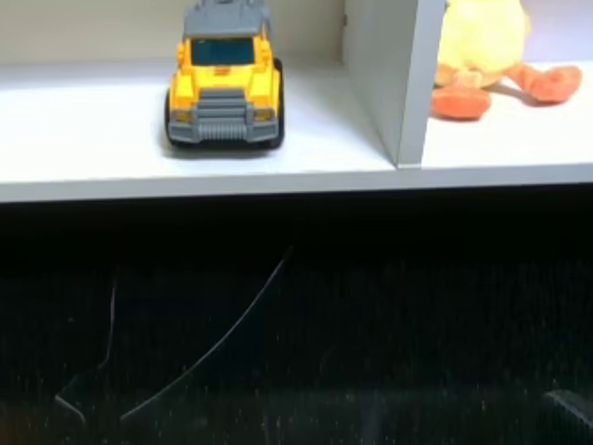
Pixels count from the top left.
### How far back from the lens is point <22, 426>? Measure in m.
0.266

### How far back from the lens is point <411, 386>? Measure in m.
0.302

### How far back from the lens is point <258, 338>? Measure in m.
0.328

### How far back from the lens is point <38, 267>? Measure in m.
0.377

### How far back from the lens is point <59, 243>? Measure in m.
0.400

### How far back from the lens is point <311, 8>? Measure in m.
0.441

